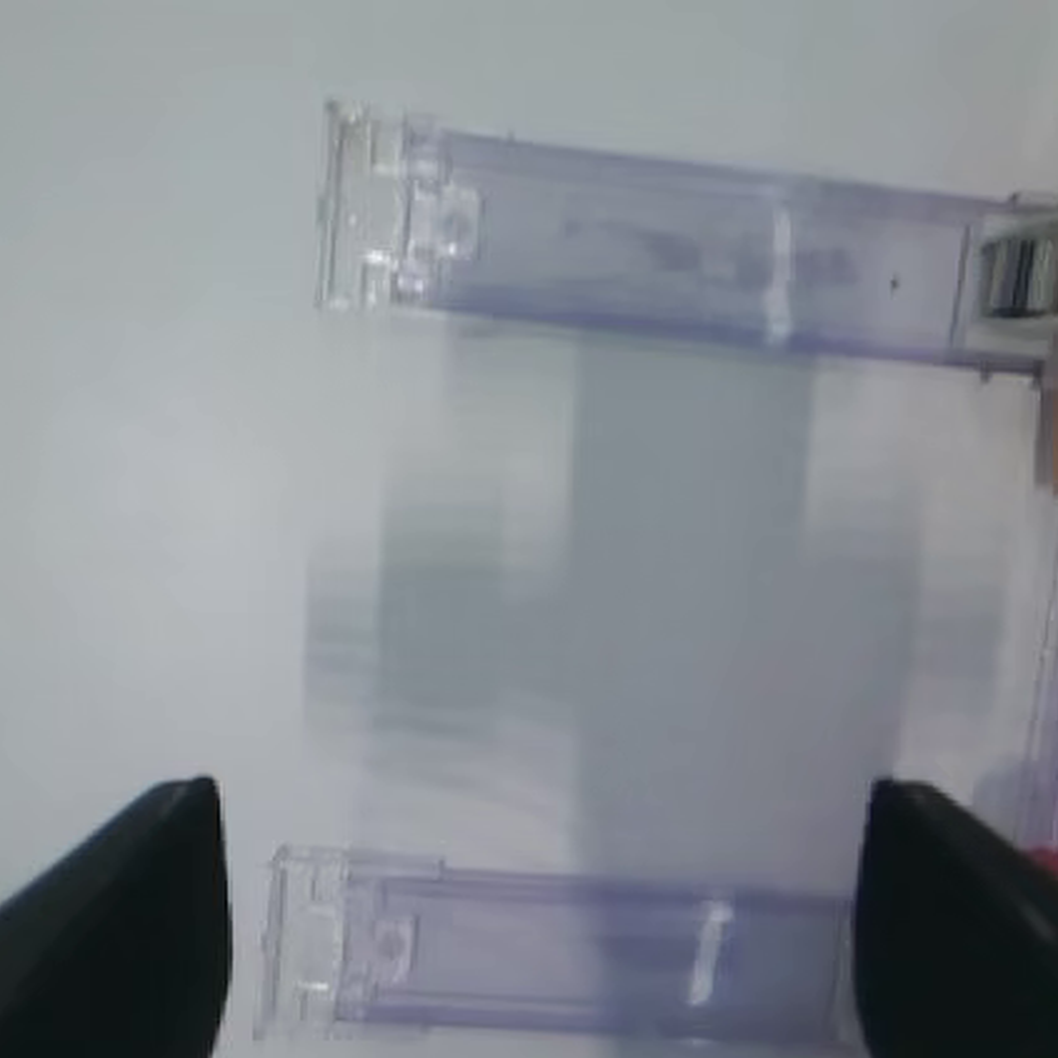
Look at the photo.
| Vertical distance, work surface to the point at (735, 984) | 0 cm |
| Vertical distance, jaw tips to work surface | 14 cm |
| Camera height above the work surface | 25 cm |
